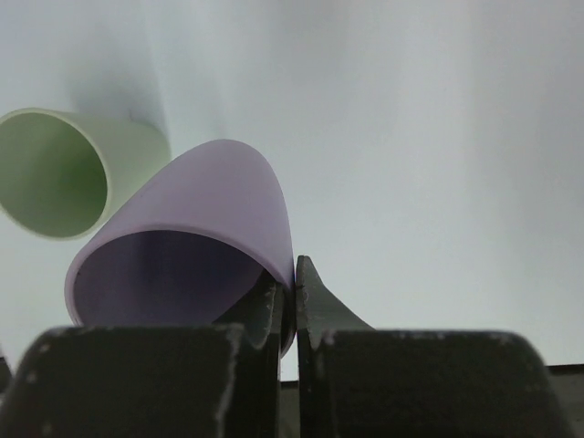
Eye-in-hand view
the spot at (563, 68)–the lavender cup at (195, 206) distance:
34.1 cm
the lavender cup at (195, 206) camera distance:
11.2 cm
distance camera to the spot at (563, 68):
29.7 cm
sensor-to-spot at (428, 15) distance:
29.4 cm
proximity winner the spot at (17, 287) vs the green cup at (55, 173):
the green cup at (55, 173)
